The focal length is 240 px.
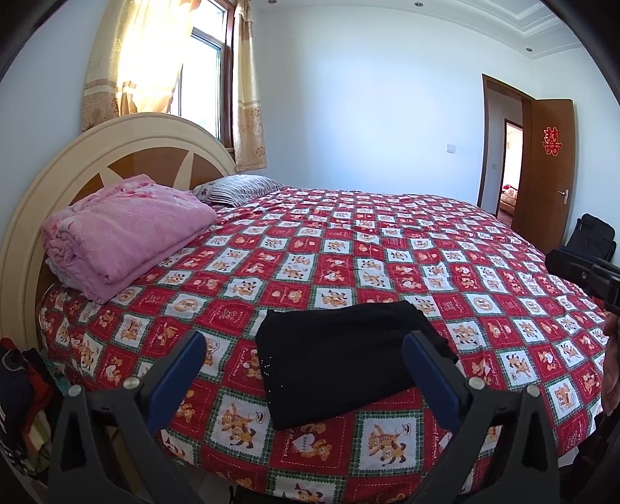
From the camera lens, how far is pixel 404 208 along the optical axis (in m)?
1.17

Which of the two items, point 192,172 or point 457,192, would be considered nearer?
point 192,172

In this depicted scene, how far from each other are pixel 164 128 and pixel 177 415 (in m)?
1.23

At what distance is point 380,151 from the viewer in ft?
7.00

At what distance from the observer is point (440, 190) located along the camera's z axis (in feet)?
7.10

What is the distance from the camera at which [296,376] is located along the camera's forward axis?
11.55 inches

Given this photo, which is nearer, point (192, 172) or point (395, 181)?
point (192, 172)

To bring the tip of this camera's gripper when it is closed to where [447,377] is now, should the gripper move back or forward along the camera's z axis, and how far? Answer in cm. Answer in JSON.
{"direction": "back", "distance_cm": 5.9}

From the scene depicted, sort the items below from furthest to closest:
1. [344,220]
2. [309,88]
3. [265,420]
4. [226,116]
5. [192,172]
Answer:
[309,88]
[226,116]
[192,172]
[344,220]
[265,420]

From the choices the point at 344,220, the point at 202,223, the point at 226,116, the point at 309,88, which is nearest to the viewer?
the point at 202,223

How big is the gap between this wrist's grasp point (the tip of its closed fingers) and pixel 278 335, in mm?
213

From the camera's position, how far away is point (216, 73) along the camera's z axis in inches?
54.11

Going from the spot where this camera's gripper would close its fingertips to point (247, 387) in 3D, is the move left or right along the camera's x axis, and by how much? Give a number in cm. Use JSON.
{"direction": "left", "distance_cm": 7.7}

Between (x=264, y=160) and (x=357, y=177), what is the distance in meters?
1.01

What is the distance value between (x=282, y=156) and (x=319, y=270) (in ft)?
6.96

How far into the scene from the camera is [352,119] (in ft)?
6.68

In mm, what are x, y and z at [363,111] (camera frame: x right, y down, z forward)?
(612, -1541, 1969)

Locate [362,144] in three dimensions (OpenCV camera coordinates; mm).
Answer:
(606, -1222, 2137)

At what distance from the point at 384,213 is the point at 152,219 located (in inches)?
36.31

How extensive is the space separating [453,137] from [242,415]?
2.78 meters

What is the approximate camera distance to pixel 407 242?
0.74 meters

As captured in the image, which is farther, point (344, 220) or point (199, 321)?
point (344, 220)

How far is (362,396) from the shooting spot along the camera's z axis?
0.881 feet

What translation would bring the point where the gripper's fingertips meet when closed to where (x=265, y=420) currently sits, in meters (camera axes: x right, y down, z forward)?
(-0.048, 0.168, 0.126)

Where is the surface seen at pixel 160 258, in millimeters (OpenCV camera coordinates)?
(-411, -17, 596)

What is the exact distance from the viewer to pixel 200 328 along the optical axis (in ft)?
1.25

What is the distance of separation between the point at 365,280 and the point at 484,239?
0.71m
